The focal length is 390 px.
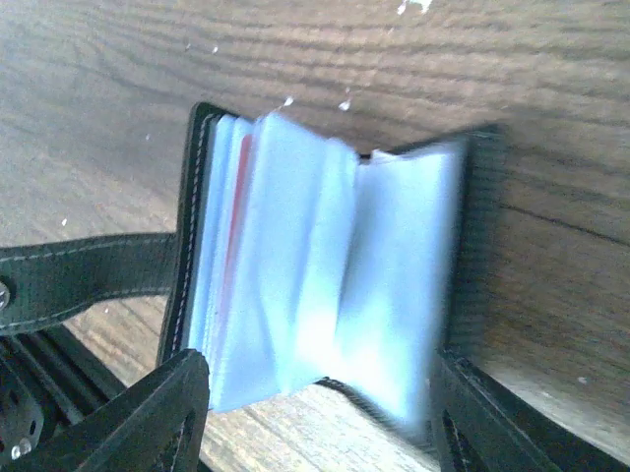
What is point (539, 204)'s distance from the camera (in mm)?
138

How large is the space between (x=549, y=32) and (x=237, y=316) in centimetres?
15.0

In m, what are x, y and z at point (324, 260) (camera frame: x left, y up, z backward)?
(-0.004, -0.008, -0.134)

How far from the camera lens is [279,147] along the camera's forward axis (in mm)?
117

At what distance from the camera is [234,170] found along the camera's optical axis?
0.388 feet

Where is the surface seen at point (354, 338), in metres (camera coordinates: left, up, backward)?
(-0.015, -0.036, -0.135)

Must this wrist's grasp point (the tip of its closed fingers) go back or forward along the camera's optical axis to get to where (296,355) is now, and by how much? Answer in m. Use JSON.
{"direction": "forward", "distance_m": 0.035}

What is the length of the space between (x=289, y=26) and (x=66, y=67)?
0.22m

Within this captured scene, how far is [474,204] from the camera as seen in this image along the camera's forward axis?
0.487 ft

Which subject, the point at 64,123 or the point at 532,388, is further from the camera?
the point at 64,123

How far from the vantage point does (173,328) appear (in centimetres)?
12.0

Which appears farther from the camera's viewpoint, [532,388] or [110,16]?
[110,16]

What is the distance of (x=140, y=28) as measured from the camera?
26.6 cm

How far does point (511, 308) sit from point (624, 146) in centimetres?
6.6

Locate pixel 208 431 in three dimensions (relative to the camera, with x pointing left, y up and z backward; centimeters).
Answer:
(5.7, -10.6, -20.7)

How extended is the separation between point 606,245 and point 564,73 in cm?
6.3

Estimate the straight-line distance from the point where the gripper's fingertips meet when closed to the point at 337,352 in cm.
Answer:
4.7

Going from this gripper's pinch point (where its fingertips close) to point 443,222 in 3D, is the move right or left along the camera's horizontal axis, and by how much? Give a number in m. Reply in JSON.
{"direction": "right", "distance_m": 0.038}

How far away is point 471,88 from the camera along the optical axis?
0.15 m

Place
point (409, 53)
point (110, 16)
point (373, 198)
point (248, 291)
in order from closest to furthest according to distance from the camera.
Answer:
point (248, 291) → point (373, 198) → point (409, 53) → point (110, 16)

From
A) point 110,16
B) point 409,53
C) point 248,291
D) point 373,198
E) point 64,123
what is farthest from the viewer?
point 64,123

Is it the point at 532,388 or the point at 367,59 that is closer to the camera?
the point at 532,388

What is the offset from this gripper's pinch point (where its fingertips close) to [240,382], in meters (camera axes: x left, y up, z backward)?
(0.024, -0.011, -0.022)

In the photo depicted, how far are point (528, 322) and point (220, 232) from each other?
0.11 meters

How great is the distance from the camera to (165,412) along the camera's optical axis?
0.249ft

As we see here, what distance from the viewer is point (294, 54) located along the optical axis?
0.20m

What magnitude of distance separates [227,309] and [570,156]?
0.420ft
